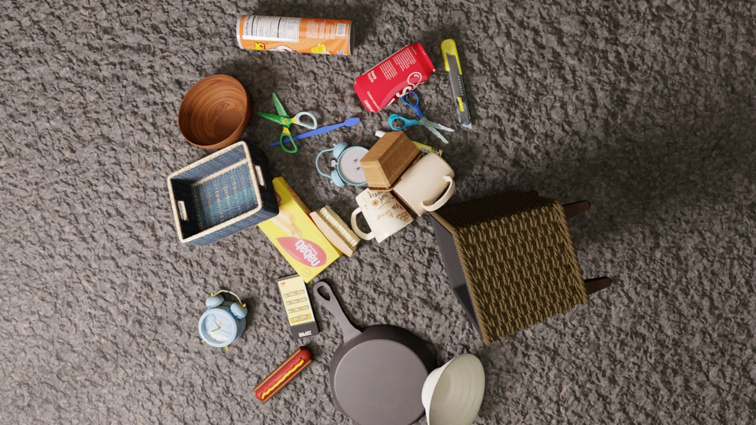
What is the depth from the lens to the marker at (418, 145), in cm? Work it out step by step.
Edge pixels: (375, 132), (442, 154)
Real size across the view: about 13.6 cm
Size in pixels = sqrt((442 - 375)^2 + (154 - 132)^2) = 71 px
Focal length: about 540 px
Distance from the camera = focal length * real size / size in pixels = 540 * 13.6 / 71 = 103.4 cm
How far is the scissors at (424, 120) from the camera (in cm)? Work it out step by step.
Edge pixels: (400, 98), (454, 130)
Real size across the view: about 12.1 cm
Size in pixels = sqrt((454 - 400)^2 + (130 - 98)^2) = 63 px
Distance from the camera = focal length * real size / size in pixels = 540 * 12.1 / 63 = 103.7 cm
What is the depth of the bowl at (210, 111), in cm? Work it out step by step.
Edge pixels: (216, 74), (216, 149)
Real size across the view: about 14.3 cm
Size in pixels = 149 - 74 = 75 px
Distance from the camera = focal length * real size / size in pixels = 540 * 14.3 / 75 = 103.0 cm
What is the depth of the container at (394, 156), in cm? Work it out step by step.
Edge pixels: (410, 139), (367, 186)
Real size across the view: about 11.6 cm
Size in pixels = sqrt((410 - 367)^2 + (186 - 139)^2) = 64 px
Distance from the camera = focal length * real size / size in pixels = 540 * 11.6 / 64 = 97.9 cm
